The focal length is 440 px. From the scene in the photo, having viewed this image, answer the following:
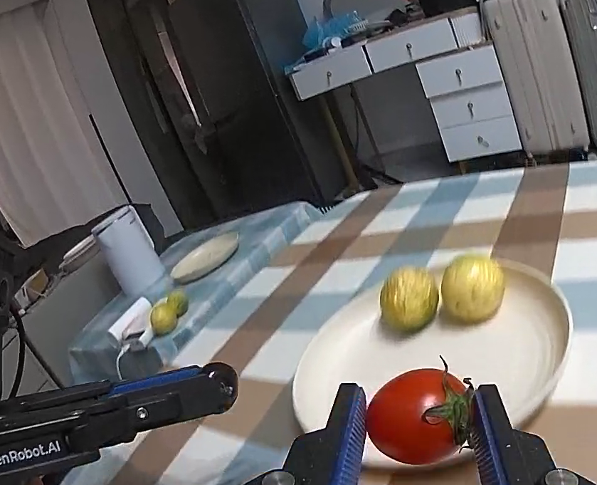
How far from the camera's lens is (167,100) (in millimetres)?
3521

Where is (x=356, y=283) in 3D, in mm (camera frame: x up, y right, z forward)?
(-52, 74, 546)

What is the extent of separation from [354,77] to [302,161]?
0.730 meters

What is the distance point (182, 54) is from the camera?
10.393 feet

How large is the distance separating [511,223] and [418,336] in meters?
0.233

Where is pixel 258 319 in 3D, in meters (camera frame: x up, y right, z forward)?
(-0.102, -0.056, 0.586)

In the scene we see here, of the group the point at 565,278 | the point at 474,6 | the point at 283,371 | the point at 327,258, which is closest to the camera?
the point at 565,278

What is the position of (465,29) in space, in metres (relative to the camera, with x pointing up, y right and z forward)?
(1.131, 0.786, 1.956)

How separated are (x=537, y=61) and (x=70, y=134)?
13.485 ft

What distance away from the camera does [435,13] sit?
2070 millimetres

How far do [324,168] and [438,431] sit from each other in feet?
9.880

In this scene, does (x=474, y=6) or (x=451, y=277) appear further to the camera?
(x=474, y=6)

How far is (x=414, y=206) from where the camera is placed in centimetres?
69.8

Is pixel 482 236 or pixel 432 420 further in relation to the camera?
pixel 482 236

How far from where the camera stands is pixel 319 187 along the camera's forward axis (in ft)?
9.976

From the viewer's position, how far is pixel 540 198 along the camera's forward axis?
1.764 feet

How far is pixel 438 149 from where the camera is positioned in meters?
3.002

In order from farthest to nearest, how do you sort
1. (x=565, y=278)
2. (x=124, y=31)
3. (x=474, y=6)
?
1. (x=124, y=31)
2. (x=474, y=6)
3. (x=565, y=278)

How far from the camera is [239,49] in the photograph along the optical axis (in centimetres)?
279.6

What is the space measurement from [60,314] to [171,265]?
49.3 cm

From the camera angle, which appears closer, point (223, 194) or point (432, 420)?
point (432, 420)

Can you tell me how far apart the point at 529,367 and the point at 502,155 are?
2265mm

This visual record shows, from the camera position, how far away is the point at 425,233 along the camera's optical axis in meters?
0.593
